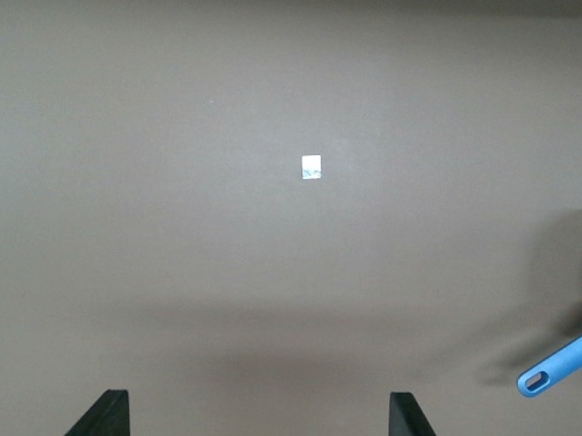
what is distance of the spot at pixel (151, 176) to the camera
It's about 59.4 centimetres away.

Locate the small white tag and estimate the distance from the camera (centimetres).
(313, 167), 59.4 centimetres

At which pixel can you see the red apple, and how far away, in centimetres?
I can't tell, because I don't see any red apple.

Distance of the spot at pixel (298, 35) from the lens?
About 59.4 centimetres.

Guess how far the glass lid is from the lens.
This photo doesn't show any glass lid.

